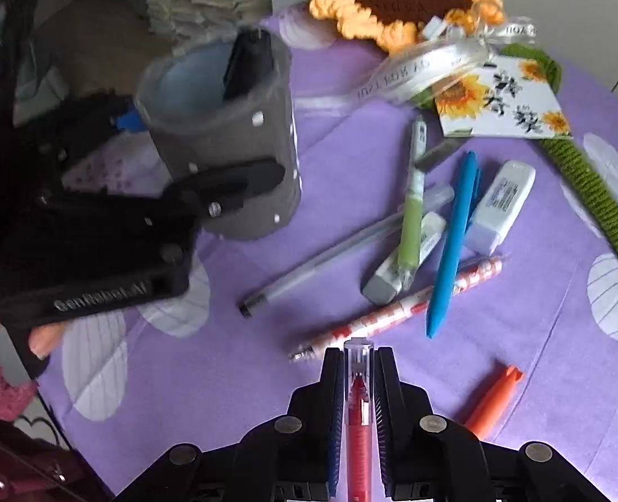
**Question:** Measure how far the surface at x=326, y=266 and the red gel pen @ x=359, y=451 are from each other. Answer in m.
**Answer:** 0.103 m

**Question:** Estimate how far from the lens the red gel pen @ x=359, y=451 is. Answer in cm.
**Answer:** 11.6 cm

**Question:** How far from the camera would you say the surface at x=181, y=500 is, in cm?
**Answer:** 5.4 cm

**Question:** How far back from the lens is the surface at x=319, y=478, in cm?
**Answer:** 6.6 cm

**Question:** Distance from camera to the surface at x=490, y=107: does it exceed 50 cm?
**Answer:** no

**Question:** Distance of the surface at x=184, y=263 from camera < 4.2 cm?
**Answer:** no

